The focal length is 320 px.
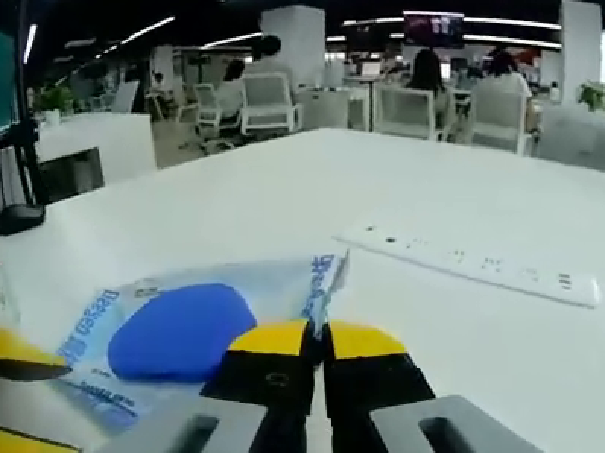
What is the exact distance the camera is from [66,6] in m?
3.234

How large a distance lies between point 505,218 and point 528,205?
80mm

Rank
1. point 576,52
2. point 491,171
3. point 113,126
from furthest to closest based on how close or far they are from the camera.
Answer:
point 576,52, point 113,126, point 491,171

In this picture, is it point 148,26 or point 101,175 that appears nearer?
point 101,175

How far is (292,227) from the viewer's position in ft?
1.317

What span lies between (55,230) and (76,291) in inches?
7.58

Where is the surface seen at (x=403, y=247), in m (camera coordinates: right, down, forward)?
(0.112, 0.025, 0.346)

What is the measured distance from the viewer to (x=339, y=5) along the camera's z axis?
422.6 cm

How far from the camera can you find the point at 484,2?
3537mm

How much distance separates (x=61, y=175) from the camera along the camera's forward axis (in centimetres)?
170.1

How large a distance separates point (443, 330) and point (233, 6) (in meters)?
5.368

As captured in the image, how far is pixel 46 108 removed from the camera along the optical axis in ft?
7.115

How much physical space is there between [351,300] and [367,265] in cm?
5.7

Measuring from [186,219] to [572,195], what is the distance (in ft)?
2.148

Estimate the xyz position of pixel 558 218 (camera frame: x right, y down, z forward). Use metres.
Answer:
(0.377, 0.004, 0.368)

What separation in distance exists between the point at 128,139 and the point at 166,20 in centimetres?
376.0

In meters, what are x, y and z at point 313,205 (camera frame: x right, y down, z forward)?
(0.017, -0.029, 0.460)

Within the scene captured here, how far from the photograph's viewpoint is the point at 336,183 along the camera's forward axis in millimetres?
541

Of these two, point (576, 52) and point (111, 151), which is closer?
point (111, 151)

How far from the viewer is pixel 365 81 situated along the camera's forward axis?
10.629 ft

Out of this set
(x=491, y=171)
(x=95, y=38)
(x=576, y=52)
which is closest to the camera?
(x=491, y=171)

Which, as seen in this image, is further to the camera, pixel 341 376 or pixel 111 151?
pixel 111 151

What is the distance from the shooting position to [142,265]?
0.320 metres
